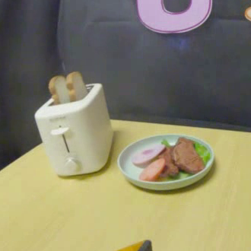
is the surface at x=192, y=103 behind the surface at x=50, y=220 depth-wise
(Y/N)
Y
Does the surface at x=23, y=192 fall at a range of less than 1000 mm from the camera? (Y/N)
Y
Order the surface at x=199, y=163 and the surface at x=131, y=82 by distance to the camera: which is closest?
surface at x=199, y=163
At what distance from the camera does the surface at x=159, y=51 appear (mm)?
748
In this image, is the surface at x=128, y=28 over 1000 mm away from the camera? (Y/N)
N
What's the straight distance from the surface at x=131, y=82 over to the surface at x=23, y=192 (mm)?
526
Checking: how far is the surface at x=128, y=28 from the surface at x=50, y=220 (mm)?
672
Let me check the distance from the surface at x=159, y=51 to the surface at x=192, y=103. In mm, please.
213
